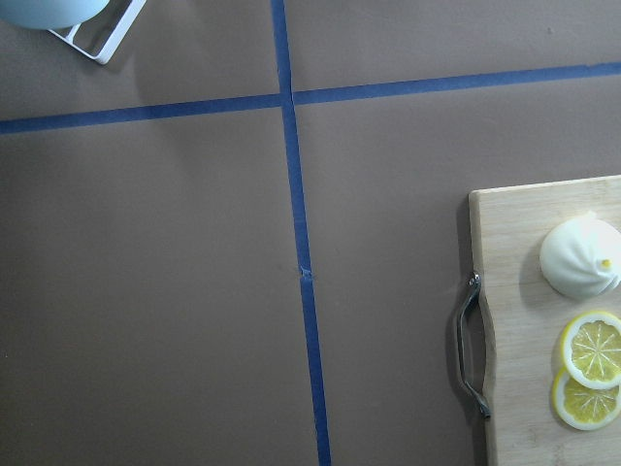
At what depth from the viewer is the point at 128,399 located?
35.5 centimetres

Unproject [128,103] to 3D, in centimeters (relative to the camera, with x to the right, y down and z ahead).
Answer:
(-13.7, -10.0, 33.9)

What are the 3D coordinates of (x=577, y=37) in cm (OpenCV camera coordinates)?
(20.6, -15.3, 34.7)

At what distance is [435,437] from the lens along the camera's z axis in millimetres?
365

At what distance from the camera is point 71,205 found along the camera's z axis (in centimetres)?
34.3

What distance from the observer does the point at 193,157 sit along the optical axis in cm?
34.4

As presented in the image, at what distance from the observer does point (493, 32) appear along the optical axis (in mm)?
345

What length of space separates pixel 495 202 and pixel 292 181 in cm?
15.3

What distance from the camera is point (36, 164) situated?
1.116 feet

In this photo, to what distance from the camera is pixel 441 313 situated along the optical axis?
35.8 cm

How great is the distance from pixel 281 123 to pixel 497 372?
0.252 meters

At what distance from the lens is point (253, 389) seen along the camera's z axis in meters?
0.358

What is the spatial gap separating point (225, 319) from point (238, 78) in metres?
0.186

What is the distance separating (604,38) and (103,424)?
495mm
